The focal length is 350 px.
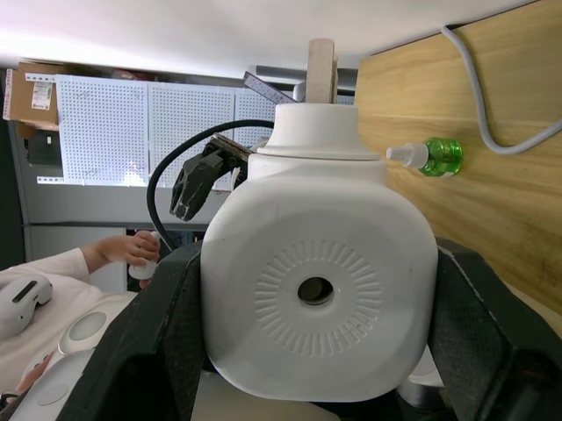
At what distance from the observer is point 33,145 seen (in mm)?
1181

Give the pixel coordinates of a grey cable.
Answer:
(480, 109)

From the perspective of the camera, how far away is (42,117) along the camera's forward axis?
111.0cm

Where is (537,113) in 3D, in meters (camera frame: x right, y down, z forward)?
(0.216, -0.083, 0.286)

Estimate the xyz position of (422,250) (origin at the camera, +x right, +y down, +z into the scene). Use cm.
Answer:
(3.2, 0.9, 7.8)

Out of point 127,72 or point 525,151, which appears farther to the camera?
point 127,72

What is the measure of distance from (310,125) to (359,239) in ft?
0.094

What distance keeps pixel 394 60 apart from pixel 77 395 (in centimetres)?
59.1

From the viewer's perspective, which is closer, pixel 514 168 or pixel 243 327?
pixel 243 327

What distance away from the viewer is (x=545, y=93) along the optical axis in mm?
280

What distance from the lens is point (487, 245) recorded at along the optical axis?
33.6 cm

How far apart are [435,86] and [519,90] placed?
132 millimetres

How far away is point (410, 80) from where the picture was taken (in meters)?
0.488

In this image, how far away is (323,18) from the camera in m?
0.415

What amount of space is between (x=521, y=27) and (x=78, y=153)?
129.6 centimetres

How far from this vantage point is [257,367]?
8.3 centimetres

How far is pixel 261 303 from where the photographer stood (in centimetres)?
8.0

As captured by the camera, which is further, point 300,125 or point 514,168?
point 514,168
